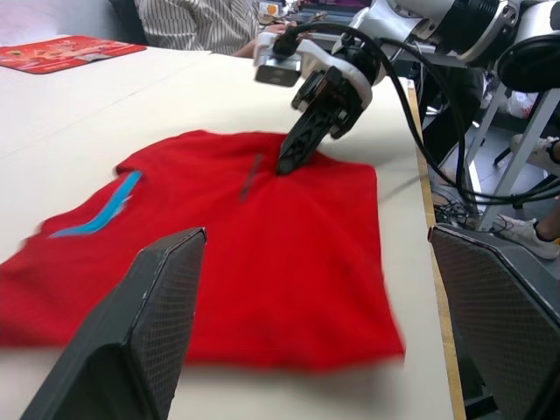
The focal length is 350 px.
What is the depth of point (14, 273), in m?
0.18
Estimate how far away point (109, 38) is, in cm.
88.5
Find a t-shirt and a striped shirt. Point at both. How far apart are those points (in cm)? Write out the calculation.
T-shirt: at (292, 297), depth ≈ 18.3 cm
Striped shirt: at (219, 26), depth ≈ 96.1 cm
Offset across the image ≈ 59.1 cm
Depth offset = 96.1 - 18.3 = 77.8 cm
Straight-line distance = sqrt(offset across the image^2 + depth offset^2) = sqrt(59.1^2 + 77.8^2) = 97.7 cm
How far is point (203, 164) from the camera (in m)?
0.30
